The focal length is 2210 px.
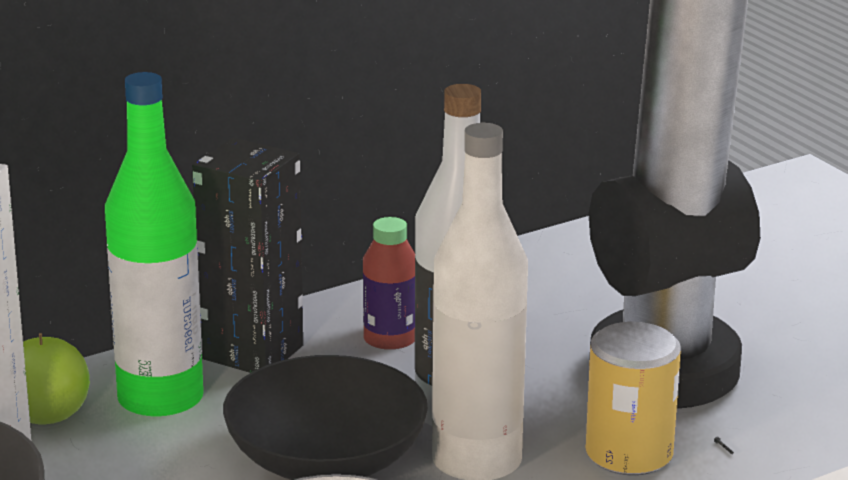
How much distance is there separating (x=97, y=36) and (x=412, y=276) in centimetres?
42.7

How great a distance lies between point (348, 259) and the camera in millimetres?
2458

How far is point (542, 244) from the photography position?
2216mm

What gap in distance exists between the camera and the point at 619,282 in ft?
6.289

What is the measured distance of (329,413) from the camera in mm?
1905

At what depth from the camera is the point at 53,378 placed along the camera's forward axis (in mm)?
1865

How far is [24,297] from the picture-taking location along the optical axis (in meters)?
2.251

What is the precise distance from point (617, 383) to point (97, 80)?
684 millimetres

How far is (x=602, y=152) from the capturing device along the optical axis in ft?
8.528

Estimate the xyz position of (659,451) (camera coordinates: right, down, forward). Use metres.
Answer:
(0.195, 0.176, 1.831)

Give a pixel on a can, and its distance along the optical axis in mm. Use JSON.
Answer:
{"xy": [632, 398], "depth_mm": 1801}

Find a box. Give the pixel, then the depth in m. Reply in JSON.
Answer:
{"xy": [249, 254], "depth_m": 1.928}

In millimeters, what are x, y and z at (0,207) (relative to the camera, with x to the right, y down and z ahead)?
(-327, -25, 1703)

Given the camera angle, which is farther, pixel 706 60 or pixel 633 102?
pixel 633 102

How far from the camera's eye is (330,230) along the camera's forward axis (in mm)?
2428

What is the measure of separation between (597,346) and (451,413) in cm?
13.2

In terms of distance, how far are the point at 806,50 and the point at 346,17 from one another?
2.338 metres

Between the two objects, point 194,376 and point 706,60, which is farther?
point 194,376

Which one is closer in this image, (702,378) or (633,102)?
(702,378)
